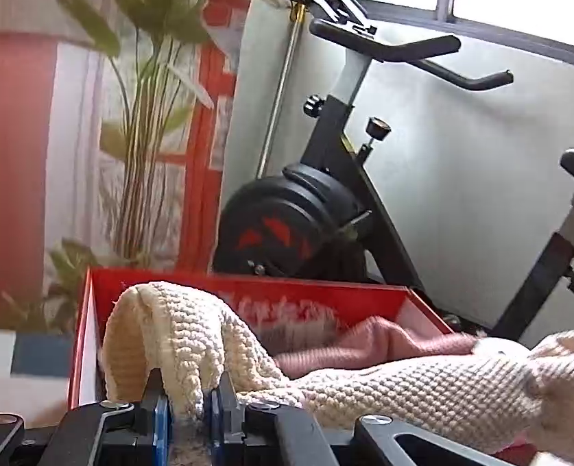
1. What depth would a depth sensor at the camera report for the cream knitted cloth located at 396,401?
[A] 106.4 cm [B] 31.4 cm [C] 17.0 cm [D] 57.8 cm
[C]
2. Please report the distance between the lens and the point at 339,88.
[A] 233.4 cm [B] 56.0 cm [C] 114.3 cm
[C]
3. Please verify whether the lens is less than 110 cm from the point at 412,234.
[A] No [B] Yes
[A]
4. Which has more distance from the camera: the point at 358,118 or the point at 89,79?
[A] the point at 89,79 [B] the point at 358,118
[B]
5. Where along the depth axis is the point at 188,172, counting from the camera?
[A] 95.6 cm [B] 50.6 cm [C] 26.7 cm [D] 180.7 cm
[A]
